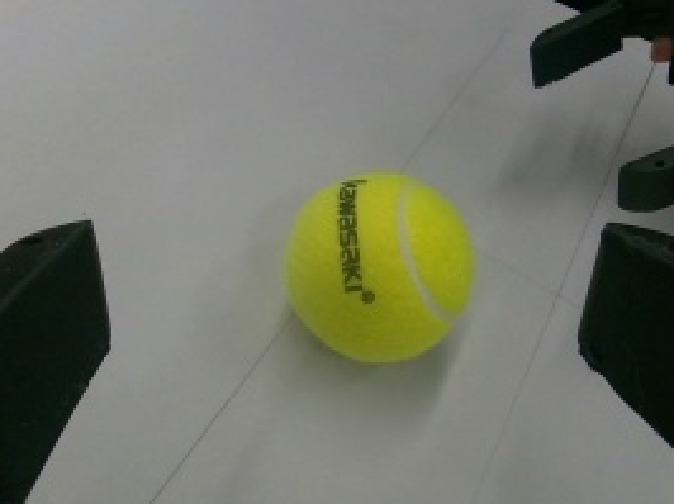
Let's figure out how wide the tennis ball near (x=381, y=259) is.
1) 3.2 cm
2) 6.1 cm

2)

